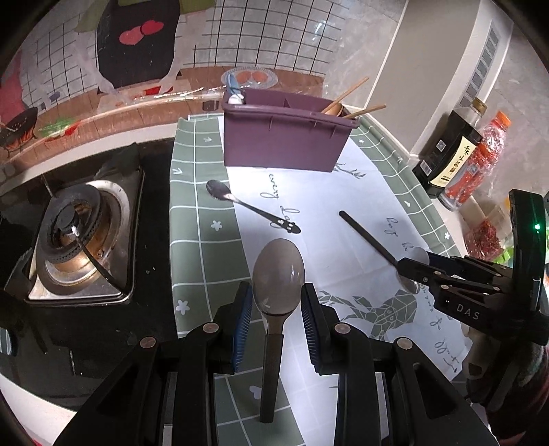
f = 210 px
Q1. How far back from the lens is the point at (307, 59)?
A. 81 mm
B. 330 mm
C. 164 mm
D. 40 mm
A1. B. 330 mm

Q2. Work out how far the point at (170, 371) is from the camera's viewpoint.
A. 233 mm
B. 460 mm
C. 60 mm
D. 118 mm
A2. C. 60 mm

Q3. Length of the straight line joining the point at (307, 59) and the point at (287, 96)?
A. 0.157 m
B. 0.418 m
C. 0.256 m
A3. A. 0.157 m

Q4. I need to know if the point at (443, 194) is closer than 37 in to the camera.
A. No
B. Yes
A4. B. Yes

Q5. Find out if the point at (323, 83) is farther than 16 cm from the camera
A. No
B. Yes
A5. B. Yes

